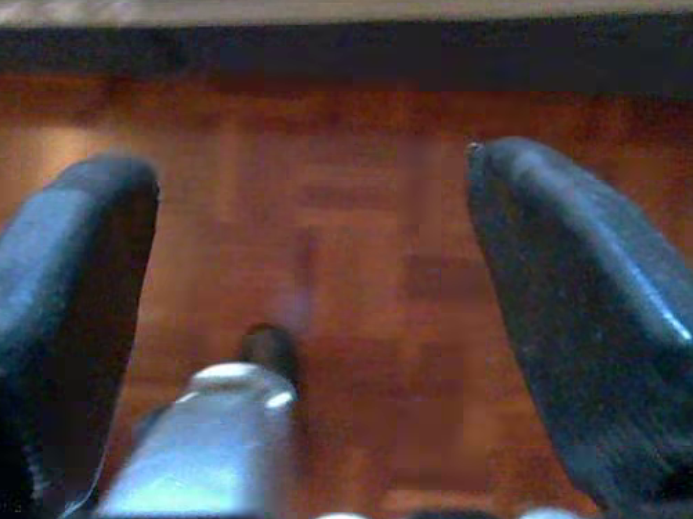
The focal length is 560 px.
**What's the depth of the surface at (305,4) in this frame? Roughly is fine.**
roughly 42 cm

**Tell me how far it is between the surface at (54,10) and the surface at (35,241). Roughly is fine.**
roughly 47 cm

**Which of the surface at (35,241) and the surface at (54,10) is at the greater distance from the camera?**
the surface at (54,10)

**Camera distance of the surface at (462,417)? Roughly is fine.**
roughly 68 cm

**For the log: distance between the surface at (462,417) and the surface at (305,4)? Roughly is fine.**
roughly 49 cm

